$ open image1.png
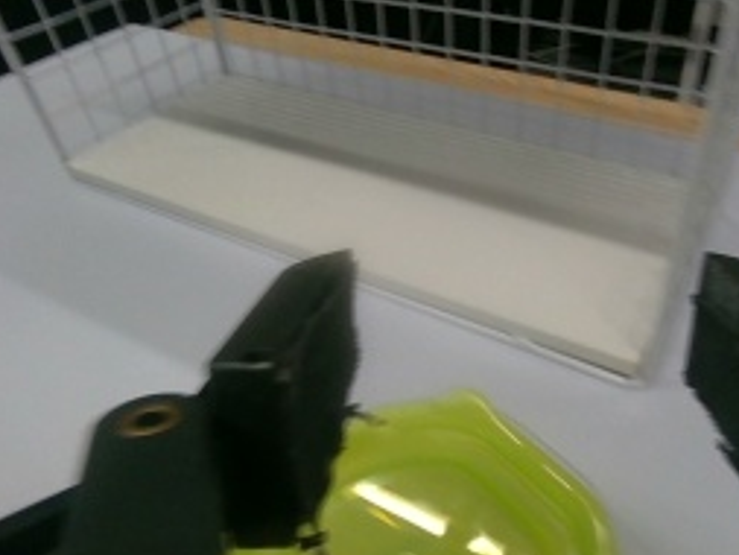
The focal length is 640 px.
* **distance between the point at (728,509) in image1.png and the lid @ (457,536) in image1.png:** 10.3 cm.
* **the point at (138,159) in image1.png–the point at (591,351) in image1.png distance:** 32.6 cm.
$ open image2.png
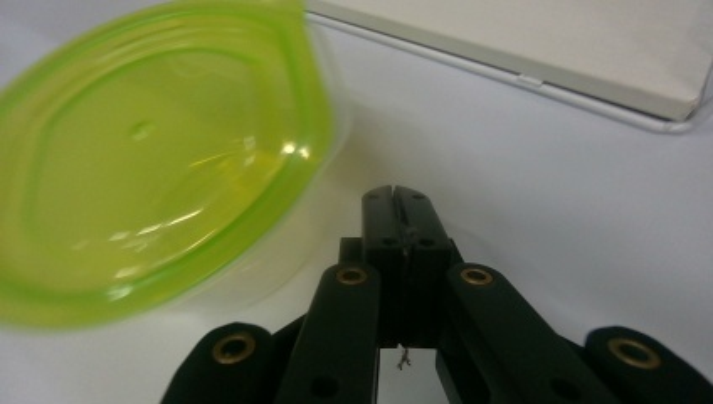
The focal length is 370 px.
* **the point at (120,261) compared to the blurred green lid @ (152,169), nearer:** The point at (120,261).
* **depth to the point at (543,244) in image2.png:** 12.6 cm.
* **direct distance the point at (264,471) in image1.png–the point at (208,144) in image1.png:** 40.6 cm.
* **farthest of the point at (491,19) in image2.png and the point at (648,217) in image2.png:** The point at (491,19) in image2.png.
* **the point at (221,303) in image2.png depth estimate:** 12.5 cm.
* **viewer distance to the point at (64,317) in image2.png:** 12.6 cm.
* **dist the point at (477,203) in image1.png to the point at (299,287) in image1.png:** 29.0 cm.
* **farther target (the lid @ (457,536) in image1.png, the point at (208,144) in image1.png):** The point at (208,144) in image1.png.
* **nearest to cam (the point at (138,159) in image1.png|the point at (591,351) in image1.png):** The point at (591,351) in image1.png.
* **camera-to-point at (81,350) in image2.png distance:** 13.4 cm.
